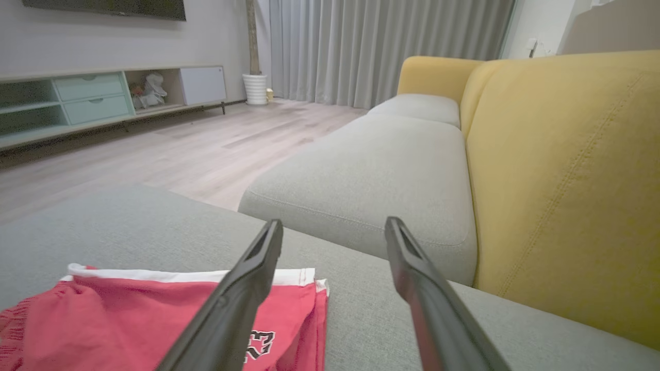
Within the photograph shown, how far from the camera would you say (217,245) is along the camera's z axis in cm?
37.7

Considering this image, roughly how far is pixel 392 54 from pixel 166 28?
252.5 centimetres

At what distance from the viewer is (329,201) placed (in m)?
0.57

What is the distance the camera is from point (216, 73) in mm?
2598

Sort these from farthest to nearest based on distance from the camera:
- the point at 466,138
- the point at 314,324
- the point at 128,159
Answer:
the point at 128,159 → the point at 466,138 → the point at 314,324

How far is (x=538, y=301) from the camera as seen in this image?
39.8 cm

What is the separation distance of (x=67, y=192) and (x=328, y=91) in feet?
10.60

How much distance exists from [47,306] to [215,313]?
276 mm

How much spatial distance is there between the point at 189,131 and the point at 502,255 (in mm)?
2490

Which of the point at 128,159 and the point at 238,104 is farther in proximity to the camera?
the point at 238,104

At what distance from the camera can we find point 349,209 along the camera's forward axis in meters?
0.55

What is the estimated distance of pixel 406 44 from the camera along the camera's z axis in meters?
3.13

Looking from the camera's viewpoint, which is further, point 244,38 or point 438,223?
point 244,38

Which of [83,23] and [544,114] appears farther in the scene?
[83,23]

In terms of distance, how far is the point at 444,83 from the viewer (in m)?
2.36

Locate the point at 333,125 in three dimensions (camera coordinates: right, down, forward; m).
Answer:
(0.035, -0.843, 2.677)

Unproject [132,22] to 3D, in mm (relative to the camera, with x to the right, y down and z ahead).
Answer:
(-1641, -1526, 2017)

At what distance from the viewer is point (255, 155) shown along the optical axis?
1.78 m

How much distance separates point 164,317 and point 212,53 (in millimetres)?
3347

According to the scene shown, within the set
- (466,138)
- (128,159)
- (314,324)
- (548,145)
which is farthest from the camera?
(128,159)

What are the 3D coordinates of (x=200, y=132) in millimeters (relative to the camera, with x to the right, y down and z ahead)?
(-1143, -647, 2228)

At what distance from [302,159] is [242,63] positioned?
3.21 meters

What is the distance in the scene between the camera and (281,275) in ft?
0.99
